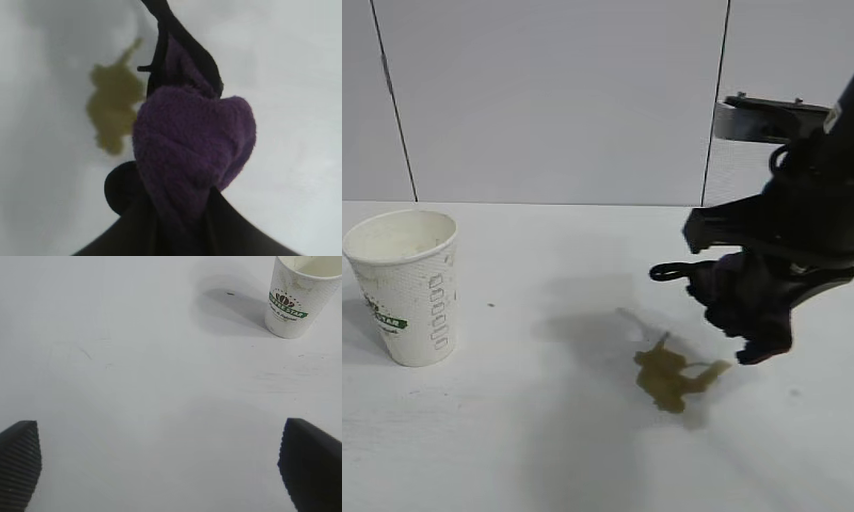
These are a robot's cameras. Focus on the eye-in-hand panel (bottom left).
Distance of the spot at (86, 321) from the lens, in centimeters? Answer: 47.9 cm
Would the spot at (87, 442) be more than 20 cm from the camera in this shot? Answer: Yes
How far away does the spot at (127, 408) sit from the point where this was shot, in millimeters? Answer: 410 mm
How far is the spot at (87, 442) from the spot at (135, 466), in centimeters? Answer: 6.0 cm
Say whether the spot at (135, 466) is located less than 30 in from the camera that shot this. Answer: Yes
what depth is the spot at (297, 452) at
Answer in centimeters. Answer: 11.4 cm
